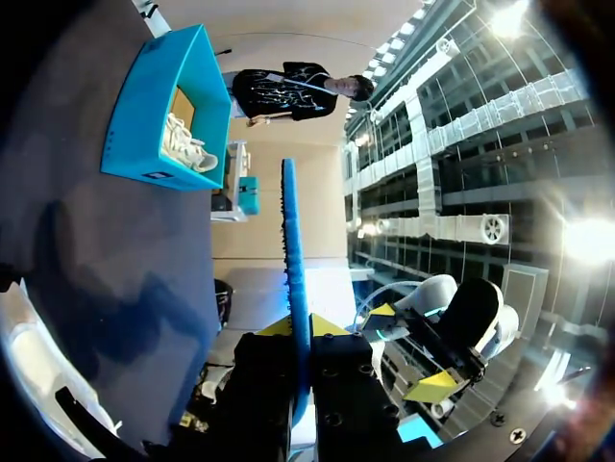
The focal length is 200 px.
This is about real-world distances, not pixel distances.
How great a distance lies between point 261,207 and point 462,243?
394.3 centimetres

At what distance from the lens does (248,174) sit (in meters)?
2.331

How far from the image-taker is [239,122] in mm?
2109

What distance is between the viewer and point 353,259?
22.803ft

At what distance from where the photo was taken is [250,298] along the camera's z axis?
2.104 m

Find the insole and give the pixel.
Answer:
[293, 270]

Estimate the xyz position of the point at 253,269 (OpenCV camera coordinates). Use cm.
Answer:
(-58.8, 38.1, 221.6)

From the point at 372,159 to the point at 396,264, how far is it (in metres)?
3.287

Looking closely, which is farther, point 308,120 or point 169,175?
point 308,120

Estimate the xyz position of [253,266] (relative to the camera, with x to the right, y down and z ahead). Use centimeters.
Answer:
(-58.8, 33.8, 222.4)

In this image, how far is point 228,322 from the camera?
2.020 metres

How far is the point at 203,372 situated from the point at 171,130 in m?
2.374

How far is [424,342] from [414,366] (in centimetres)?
614.2

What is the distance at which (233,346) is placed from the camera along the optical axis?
6.131 ft

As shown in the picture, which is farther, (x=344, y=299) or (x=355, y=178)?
(x=355, y=178)

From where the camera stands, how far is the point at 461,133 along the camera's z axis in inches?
101.06

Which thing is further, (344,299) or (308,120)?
(308,120)

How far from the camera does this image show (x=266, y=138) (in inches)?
94.25
